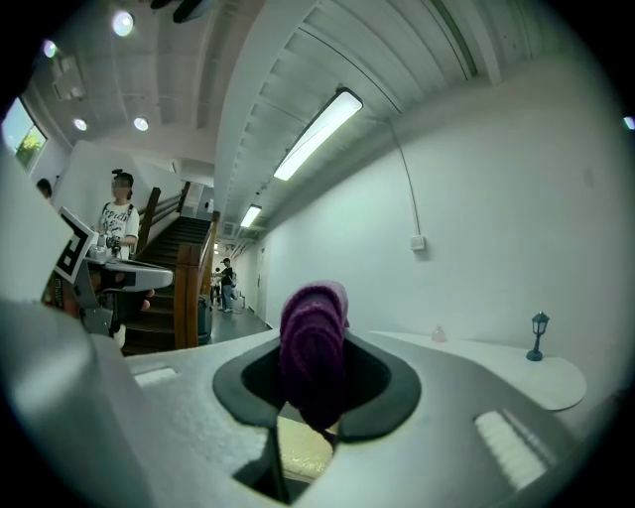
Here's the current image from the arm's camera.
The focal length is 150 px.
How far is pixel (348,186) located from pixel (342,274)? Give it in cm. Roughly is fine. 91cm
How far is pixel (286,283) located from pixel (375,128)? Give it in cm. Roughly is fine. 240cm
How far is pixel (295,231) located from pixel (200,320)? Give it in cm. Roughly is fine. 199cm
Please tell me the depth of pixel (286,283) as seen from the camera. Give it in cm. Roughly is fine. 238cm
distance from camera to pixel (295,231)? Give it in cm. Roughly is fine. 234cm
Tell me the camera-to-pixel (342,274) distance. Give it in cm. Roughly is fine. 138cm
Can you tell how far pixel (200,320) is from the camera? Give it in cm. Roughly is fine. 174cm
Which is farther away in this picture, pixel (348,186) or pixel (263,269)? Pixel (263,269)
